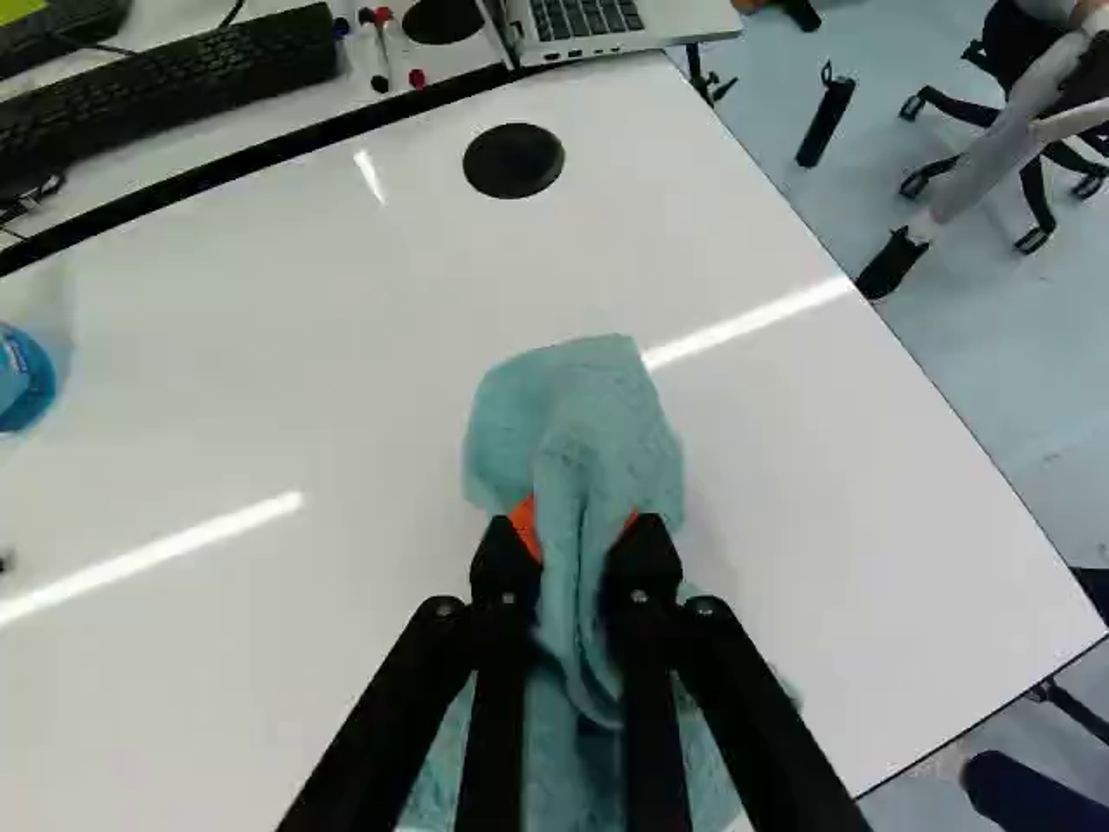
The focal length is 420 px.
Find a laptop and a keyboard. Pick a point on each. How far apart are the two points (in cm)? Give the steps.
Laptop: pixel (541, 30), depth ≈ 39.5 cm
Keyboard: pixel (217, 70), depth ≈ 37.2 cm
Offset in the image plane ≈ 30.7 cm
Depth offset = 39.5 - 37.2 = 2.3 cm
Total distance = √(offset in the image plane² + depth offset²) = √(30.7² + 2.3²) = 30.8 cm
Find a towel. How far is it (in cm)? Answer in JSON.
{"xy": [572, 432], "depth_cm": 13.9}
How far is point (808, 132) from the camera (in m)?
1.305
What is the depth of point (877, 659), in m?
0.236
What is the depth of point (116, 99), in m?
0.364
